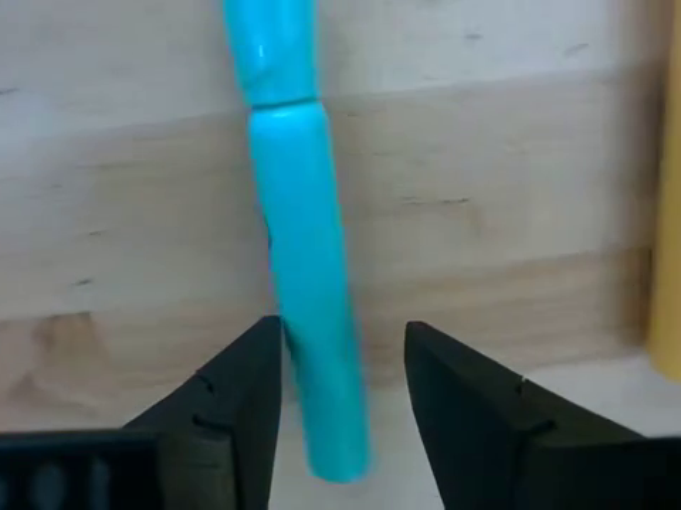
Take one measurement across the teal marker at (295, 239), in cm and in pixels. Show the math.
True size ≈ 1.5 cm
Opposite edges: (268, 243), (342, 233)
Apparent size = √((342 − 268)² + (243 − 233)²) = 75 px
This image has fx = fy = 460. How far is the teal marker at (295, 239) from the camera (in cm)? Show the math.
Distance = focal length × true size ÷ apparent size = 460 × 1.5 ÷ 75 = 9.2 cm
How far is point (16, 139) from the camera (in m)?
0.097
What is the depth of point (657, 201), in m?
0.105
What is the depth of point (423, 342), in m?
0.092
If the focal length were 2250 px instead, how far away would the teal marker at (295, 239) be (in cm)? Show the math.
Distance = focal length × true size ÷ apparent size = 2250 × 1.5 ÷ 75 = 45.0 cm
